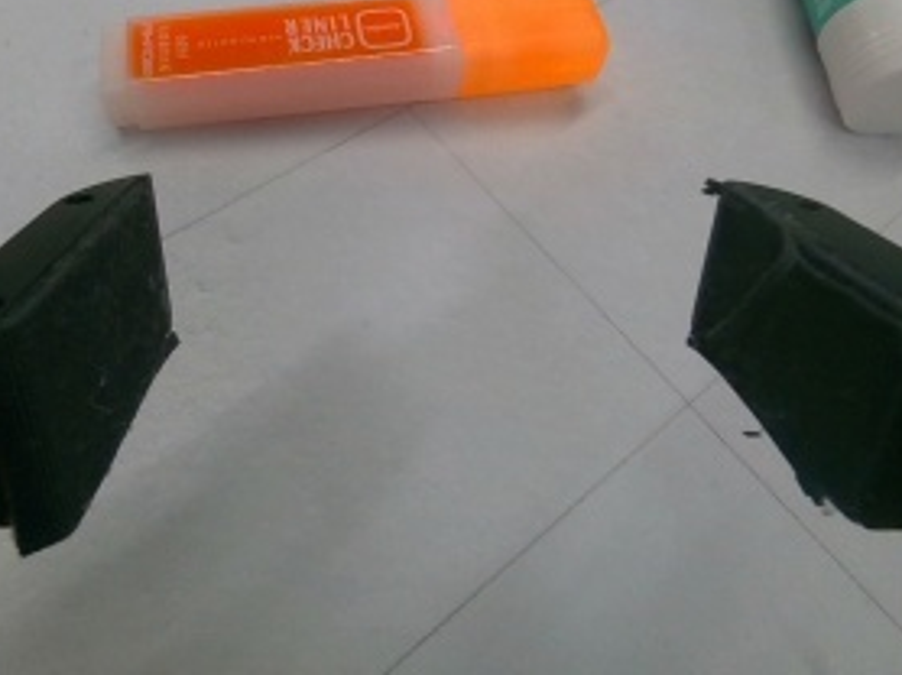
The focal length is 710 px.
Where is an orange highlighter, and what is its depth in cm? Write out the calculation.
Pixel: (358, 50)
Edges: (104, 76), (605, 29)
Span in the image = sqrt((605 - 104)**2 + (76 - 29)**2) = 503 px
Real span ~ 11.3 cm
Depth = focal length * real span / span in the image = 710 * 11.3 / 503 = 16.0 cm
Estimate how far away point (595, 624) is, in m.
0.122
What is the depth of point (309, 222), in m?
0.155
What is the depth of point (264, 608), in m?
0.119
